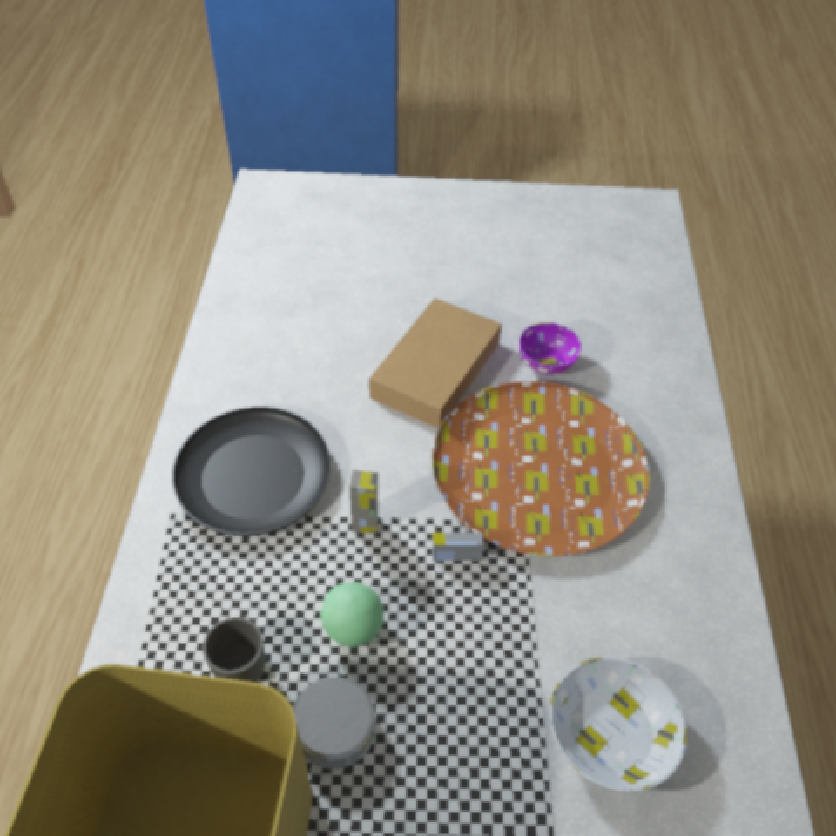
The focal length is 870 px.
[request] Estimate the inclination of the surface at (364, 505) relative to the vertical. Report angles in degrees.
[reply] 0
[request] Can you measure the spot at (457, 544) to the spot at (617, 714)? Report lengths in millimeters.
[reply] 246
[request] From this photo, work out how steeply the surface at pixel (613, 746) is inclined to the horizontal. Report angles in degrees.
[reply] 0
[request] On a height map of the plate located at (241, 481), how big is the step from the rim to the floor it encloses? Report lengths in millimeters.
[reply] 20
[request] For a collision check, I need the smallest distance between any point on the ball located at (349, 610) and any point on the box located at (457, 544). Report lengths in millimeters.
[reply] 91
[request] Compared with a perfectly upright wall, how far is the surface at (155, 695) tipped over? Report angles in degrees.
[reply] 0
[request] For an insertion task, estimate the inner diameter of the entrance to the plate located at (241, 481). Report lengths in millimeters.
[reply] 193
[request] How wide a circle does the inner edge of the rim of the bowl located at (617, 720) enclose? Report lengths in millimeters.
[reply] 130
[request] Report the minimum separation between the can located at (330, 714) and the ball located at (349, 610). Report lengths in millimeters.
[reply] 36
